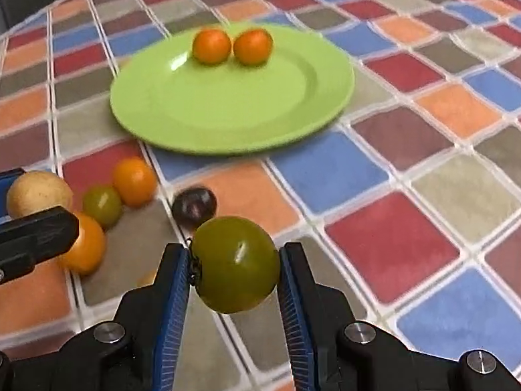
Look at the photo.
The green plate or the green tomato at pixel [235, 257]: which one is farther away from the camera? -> The green plate.
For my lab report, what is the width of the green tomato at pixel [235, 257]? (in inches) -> 0.9 in.
